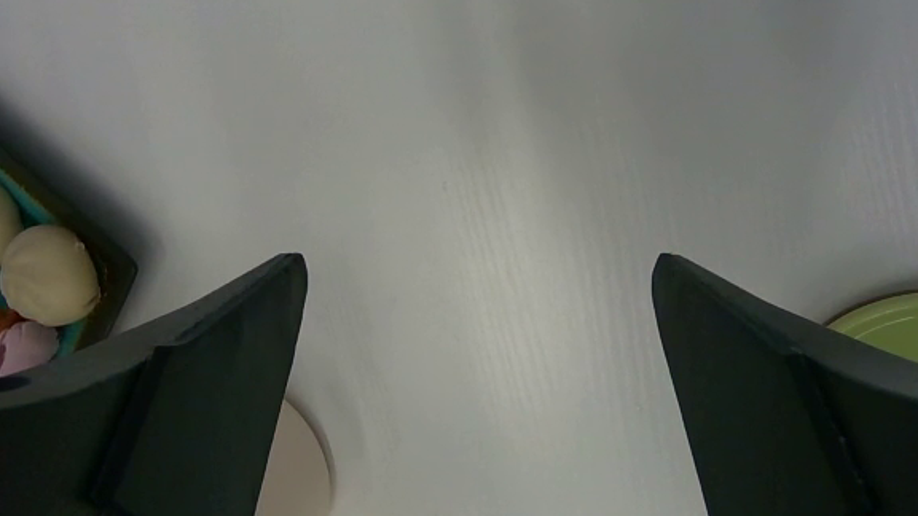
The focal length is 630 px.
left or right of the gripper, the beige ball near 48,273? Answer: left
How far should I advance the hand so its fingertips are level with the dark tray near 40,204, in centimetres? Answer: approx. 14.2 centimetres
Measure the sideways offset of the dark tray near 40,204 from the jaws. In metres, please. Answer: left by 0.253 metres
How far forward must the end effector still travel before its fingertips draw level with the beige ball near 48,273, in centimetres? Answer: approx. 10.1 centimetres
